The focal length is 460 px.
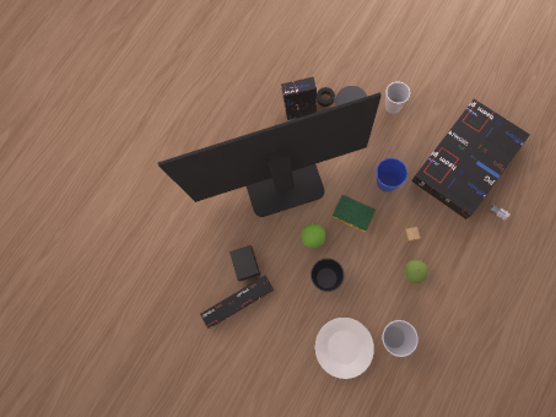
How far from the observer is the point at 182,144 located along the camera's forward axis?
145.1 centimetres

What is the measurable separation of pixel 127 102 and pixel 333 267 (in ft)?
2.770

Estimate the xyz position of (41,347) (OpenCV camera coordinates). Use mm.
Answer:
(-669, 393, 1337)

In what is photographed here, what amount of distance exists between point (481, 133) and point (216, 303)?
0.911 m

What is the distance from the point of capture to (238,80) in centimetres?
148.8

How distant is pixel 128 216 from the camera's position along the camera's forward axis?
140.9cm

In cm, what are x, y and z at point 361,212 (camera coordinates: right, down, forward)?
(23.9, 1.2, 131.4)

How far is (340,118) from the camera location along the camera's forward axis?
3.471 ft

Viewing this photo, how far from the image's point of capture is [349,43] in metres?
1.488

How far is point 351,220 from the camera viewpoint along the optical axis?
1312 mm

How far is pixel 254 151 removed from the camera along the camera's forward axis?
3.584 ft

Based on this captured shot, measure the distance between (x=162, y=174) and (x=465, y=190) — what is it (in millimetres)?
898

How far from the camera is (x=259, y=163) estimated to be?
117.8 cm

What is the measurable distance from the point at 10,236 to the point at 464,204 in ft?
4.400

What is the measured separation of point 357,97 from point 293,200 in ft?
1.275

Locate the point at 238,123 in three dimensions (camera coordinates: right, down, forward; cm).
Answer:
(-12.3, -26.8, 145.2)

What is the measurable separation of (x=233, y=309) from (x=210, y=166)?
422 millimetres

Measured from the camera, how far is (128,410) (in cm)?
127.6
